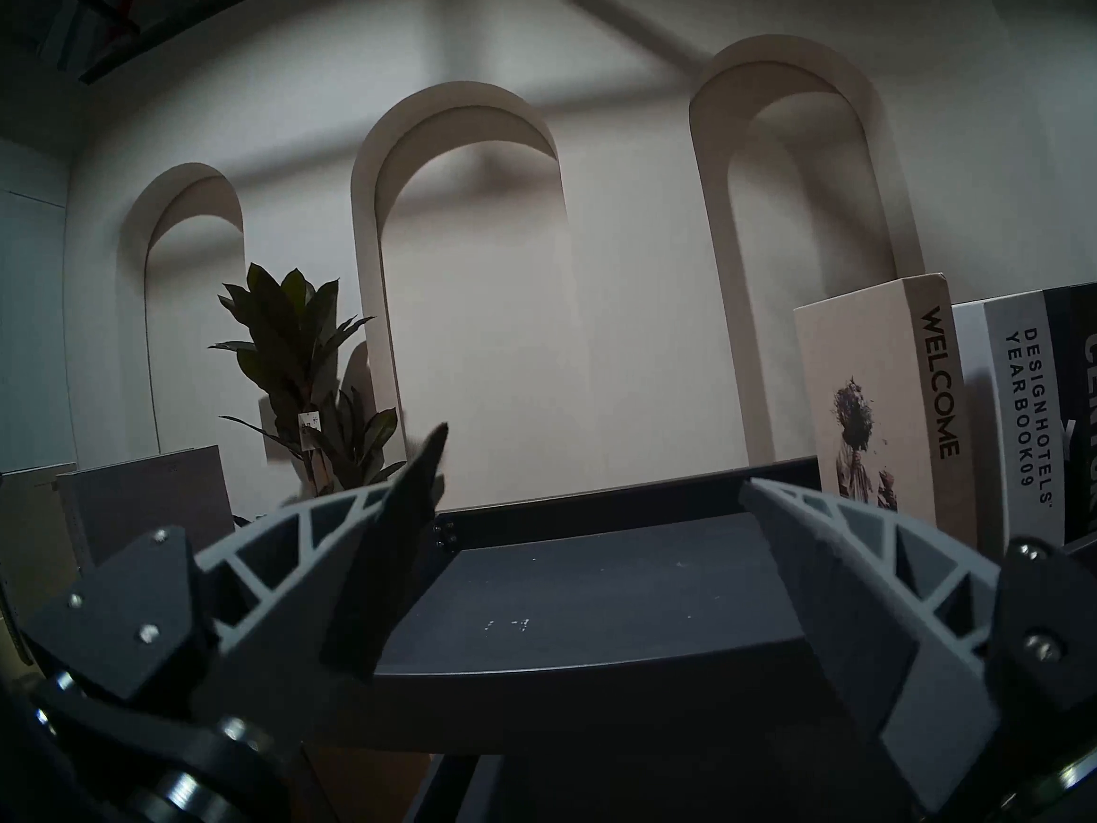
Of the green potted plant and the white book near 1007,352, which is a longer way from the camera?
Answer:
The green potted plant
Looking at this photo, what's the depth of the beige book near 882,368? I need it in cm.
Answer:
~27.6 cm
